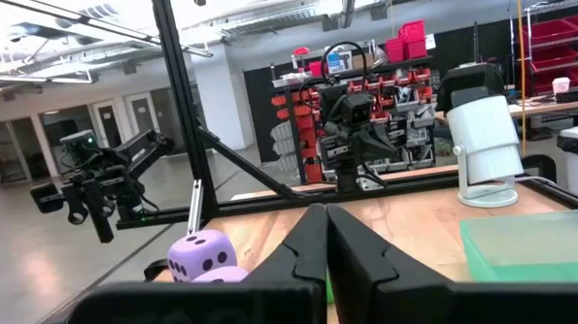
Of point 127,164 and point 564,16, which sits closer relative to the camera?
point 127,164

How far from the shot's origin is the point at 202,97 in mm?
5330

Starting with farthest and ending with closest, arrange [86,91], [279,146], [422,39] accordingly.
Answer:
[86,91] → [279,146] → [422,39]

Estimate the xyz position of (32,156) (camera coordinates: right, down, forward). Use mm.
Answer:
(-3987, -83, 4898)

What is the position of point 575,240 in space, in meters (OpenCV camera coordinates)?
(0.359, 0.098, 0.385)

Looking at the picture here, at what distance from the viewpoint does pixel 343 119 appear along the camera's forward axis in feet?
2.06

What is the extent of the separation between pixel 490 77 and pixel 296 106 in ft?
4.82

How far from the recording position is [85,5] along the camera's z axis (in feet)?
12.53

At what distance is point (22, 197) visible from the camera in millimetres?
4687

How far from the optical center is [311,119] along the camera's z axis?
105.26 inches

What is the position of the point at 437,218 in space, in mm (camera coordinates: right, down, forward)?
(278, 106, 582)

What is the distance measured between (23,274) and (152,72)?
3121 millimetres

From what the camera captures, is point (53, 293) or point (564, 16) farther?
point (564, 16)

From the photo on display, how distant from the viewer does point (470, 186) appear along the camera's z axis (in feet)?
2.00

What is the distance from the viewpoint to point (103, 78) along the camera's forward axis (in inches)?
191.88

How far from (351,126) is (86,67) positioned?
5.46m

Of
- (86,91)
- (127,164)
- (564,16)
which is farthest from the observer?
(86,91)

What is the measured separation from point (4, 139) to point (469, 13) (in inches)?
278.88

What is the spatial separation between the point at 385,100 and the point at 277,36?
128.61 inches

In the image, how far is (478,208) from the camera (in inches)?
23.14

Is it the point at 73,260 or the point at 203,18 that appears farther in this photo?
the point at 203,18

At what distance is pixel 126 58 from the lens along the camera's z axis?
4.83m

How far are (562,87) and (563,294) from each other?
106.05 inches
